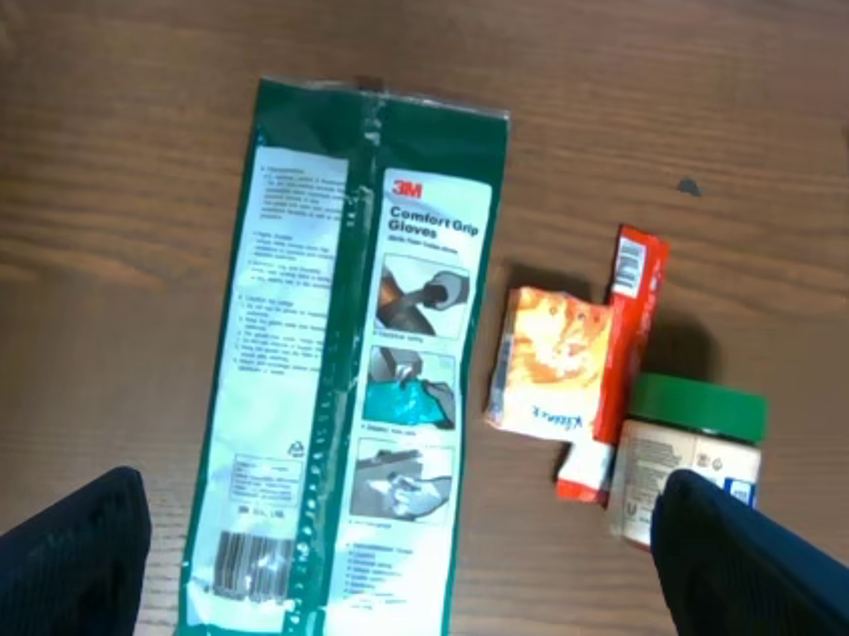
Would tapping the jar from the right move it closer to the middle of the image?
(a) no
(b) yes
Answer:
(b) yes
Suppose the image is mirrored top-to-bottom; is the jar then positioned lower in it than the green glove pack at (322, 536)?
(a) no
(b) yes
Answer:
(b) yes
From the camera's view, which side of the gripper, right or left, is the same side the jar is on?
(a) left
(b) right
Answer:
(b) right
